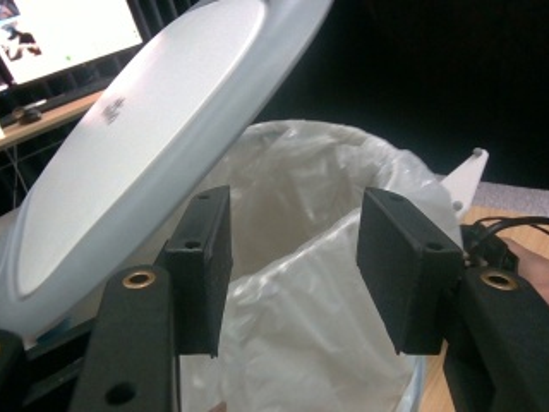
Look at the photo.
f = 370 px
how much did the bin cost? can't tell from the photo
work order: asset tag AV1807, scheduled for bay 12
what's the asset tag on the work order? AV1807
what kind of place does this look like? it looks like an indoor space with a wooden surface and a lit screen in the background.
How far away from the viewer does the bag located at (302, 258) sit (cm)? 14.8 cm.
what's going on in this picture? a black two-fingered gripper is held over an open bin with a pale plastic liner inside and its light-coloured lid tilted up.
